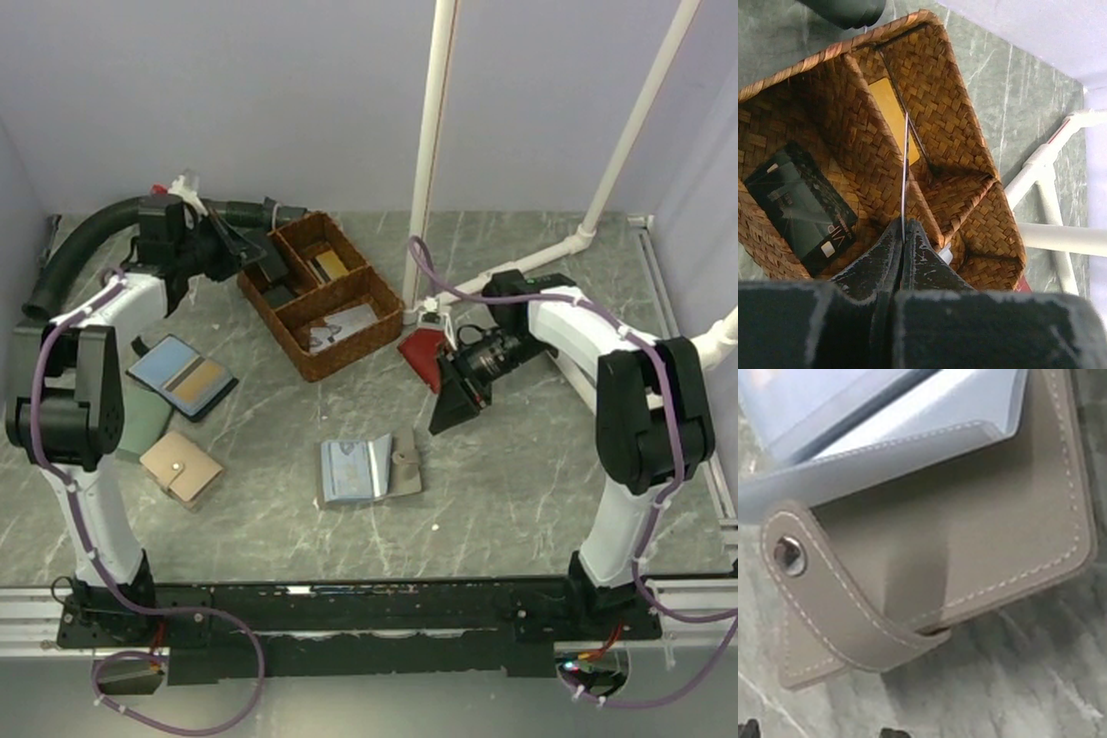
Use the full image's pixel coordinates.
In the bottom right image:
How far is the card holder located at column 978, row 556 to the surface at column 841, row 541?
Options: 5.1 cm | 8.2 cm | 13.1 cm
5.1 cm
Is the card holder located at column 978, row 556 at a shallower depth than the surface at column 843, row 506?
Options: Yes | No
Yes
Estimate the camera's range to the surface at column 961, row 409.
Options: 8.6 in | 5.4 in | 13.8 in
8.6 in
